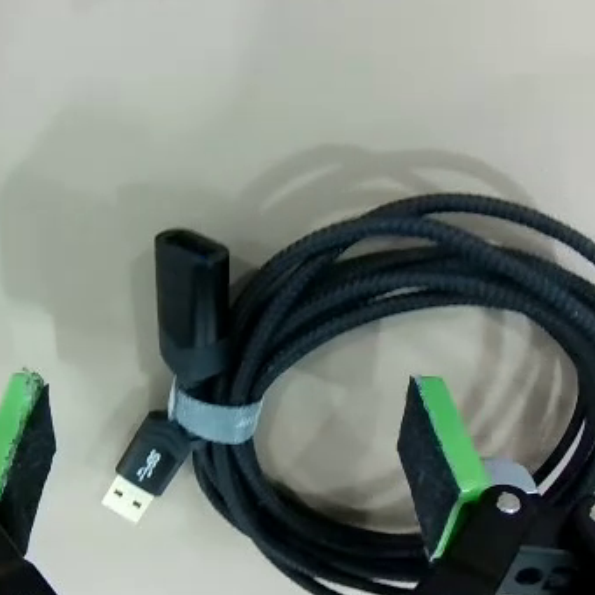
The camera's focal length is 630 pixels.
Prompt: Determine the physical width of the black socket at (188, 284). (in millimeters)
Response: 16 millimeters

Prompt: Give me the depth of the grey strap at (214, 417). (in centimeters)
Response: 14.7 centimeters

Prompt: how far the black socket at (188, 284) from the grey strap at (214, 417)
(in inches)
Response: 1.4 inches

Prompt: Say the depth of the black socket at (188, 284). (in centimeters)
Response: 13.3 centimeters

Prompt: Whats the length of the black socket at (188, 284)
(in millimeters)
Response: 37 millimeters

